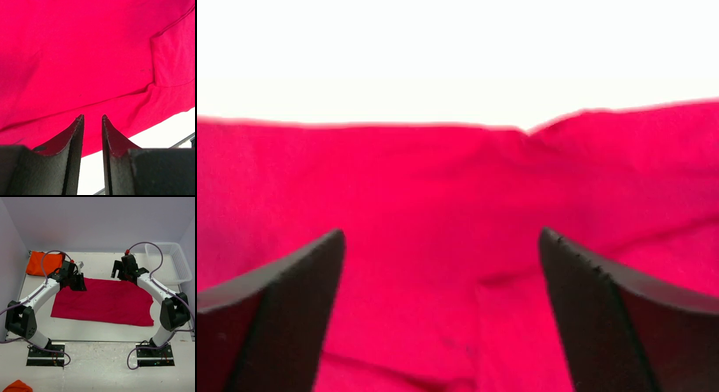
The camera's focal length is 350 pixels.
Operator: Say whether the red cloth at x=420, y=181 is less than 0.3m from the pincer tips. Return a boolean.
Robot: True
